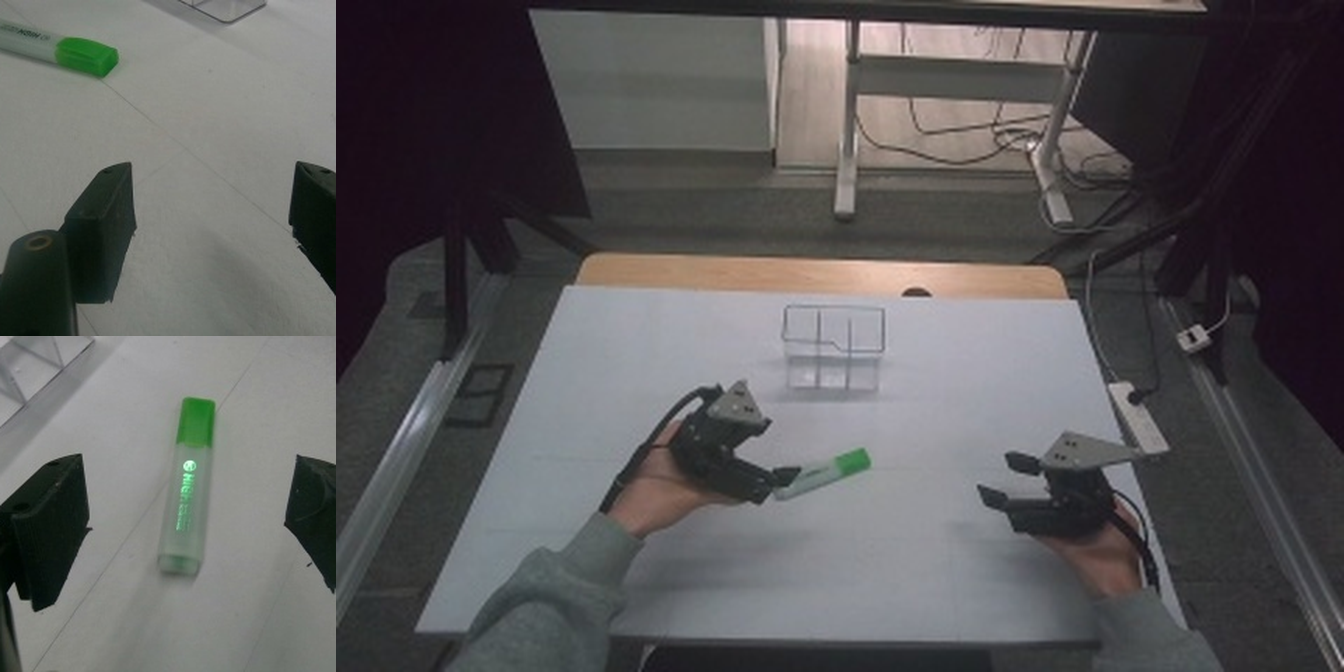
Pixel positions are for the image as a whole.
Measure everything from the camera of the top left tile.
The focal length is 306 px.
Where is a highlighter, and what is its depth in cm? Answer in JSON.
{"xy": [47, 47], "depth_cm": 22.4}
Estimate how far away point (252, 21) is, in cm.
26.5
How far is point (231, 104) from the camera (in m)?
0.204
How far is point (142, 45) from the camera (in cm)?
24.6
